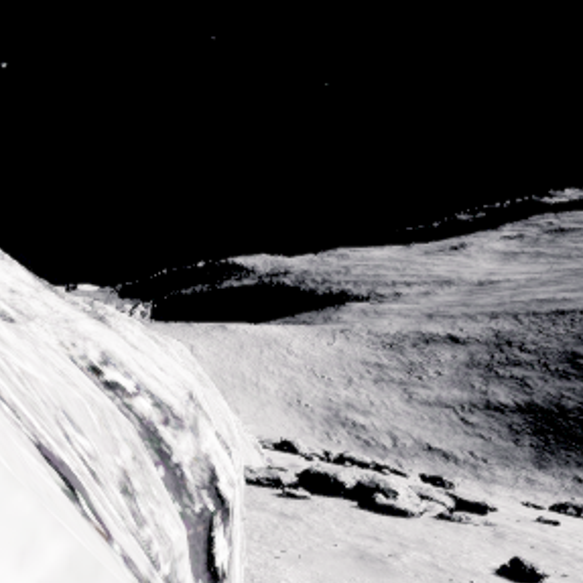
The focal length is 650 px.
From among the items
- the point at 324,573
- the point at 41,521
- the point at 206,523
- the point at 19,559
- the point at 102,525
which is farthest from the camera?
the point at 324,573

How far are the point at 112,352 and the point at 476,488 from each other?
55.6m

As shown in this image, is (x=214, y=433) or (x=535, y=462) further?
(x=535, y=462)

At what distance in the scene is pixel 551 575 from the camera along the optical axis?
9268 mm

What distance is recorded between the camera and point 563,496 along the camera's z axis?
181ft

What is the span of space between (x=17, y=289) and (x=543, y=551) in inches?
362

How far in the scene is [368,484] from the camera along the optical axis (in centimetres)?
1382

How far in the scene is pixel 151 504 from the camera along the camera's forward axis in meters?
3.66

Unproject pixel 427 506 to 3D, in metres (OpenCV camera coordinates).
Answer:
(2.50, 4.00, 13.91)

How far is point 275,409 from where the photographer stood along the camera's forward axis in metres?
72.8

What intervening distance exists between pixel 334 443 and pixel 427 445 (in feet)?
30.1

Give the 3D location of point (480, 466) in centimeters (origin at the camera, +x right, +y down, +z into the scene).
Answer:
(1634, 1487, 6431)

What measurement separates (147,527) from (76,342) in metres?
1.73

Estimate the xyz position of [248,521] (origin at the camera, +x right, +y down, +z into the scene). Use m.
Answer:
(-0.67, 3.07, 9.66)

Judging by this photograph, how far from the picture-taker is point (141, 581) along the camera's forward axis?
2.26m

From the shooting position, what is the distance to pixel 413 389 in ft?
274

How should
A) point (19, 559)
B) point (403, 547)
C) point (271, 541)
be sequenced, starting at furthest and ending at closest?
point (403, 547), point (271, 541), point (19, 559)

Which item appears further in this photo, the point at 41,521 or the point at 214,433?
the point at 214,433

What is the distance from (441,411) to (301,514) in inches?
2678

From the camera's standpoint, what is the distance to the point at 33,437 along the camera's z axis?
2.20 m

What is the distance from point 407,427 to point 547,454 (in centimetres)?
1299

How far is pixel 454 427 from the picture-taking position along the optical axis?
237 ft

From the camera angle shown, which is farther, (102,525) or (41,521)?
(102,525)
